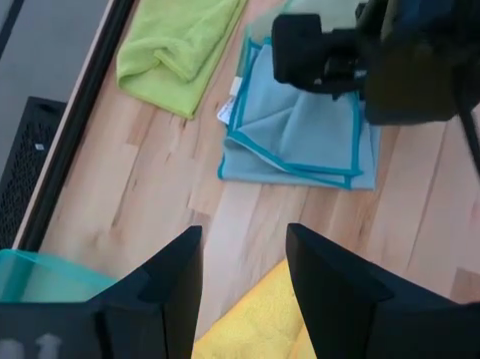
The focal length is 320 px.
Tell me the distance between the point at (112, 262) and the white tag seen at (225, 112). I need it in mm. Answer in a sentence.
The actual distance between the point at (112, 262) and the white tag seen at (225, 112) is close to 244 mm.
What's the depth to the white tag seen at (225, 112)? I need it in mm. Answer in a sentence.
In this image, the depth of the white tag seen at (225, 112) is roughly 410 mm.
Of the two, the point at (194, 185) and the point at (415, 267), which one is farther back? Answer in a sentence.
Comparing how far the point at (194, 185) and the point at (415, 267) are from the camera, the farther is the point at (194, 185).
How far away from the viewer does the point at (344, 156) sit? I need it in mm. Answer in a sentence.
The point at (344, 156) appears at a camera distance of 384 mm.
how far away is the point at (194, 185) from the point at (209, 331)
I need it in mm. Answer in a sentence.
The actual distance between the point at (209, 331) and the point at (194, 185) is close to 175 mm.
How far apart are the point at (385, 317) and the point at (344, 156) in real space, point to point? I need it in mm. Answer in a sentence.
As the crow flies, the point at (385, 317) to the point at (344, 156) is 344 mm.
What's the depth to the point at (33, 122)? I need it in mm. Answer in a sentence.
From where the picture was taken, the point at (33, 122) is about 774 mm away.
